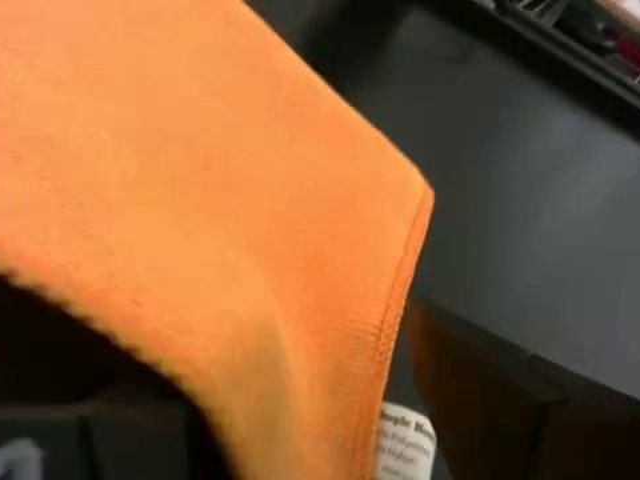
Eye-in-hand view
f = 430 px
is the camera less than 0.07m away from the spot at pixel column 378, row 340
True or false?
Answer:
False
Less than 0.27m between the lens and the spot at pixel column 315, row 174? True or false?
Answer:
True
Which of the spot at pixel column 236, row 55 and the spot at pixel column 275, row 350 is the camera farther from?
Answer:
the spot at pixel column 236, row 55
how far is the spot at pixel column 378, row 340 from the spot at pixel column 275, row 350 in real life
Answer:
Estimated: 0.034m.
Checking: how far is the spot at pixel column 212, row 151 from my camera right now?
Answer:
Roughly 0.130m.
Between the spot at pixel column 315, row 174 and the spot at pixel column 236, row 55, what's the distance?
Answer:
0.053m
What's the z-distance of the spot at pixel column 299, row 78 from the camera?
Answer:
Depth: 0.165m.
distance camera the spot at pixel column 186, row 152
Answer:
Estimated at 0.124m.
